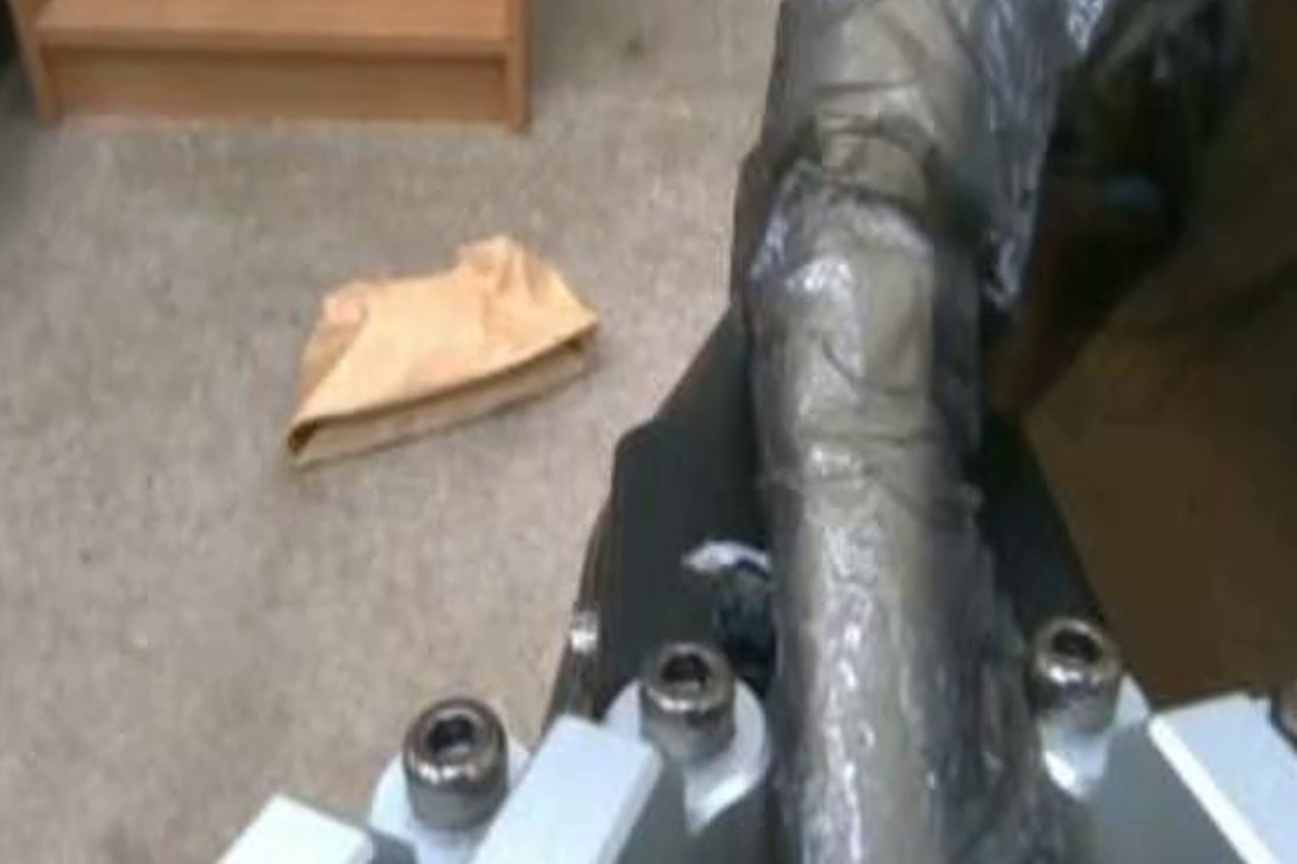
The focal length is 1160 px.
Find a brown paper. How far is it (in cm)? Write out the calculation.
Position in the image: (408, 357)
Endpoints: (299, 388), (578, 297)
Span in pixels = sqrt((578 - 299)^2 + (388 - 297)^2) = 293 px
True span: about 17.8 cm
Depth = focal length * true span / span in pixels = 1160 * 17.8 / 293 = 70.5 cm
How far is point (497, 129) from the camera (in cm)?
92.9
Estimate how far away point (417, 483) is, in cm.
70.8
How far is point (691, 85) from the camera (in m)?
0.981
